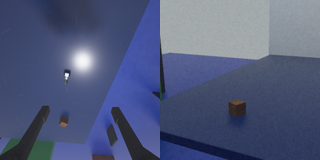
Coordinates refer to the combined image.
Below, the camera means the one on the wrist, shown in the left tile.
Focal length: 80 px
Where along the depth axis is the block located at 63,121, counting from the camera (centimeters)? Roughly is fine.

Close to 45 centimeters.

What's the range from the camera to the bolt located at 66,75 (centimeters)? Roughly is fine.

32 centimeters or so.

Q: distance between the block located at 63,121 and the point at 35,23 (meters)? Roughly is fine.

The distance is about 0.47 meters.

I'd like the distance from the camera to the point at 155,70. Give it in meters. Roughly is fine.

Around 1.12 meters.

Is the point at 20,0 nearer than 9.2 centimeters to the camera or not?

no

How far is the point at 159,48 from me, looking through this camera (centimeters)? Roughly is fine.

I'd say 98 centimeters.

